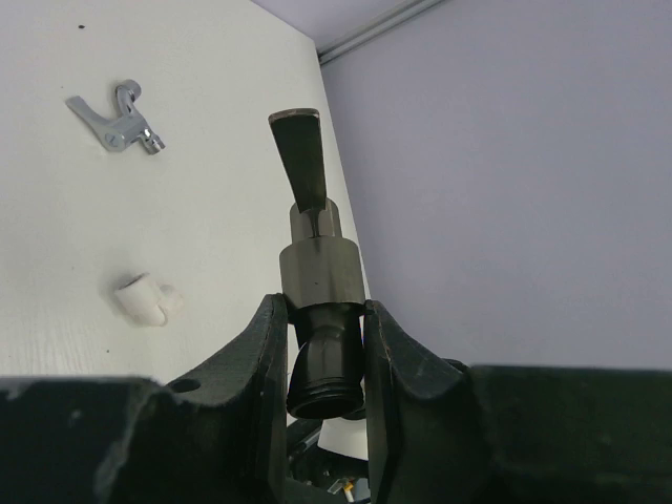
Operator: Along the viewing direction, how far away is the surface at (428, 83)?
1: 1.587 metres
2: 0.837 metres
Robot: 2
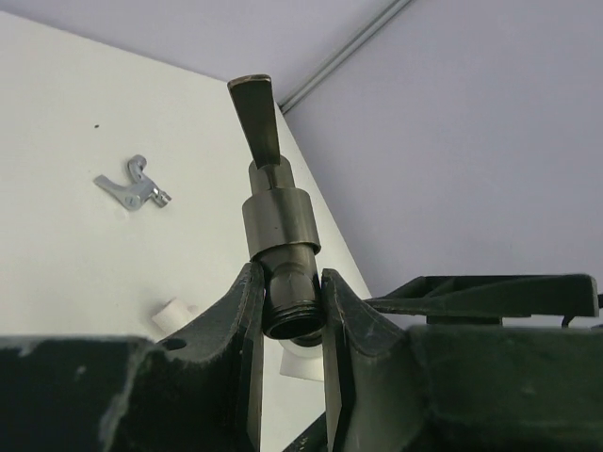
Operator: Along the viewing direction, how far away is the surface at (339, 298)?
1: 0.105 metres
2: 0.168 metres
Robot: 1
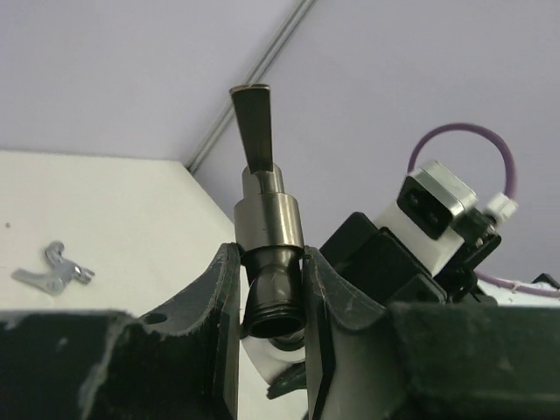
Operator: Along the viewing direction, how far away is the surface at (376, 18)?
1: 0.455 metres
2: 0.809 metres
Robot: 2
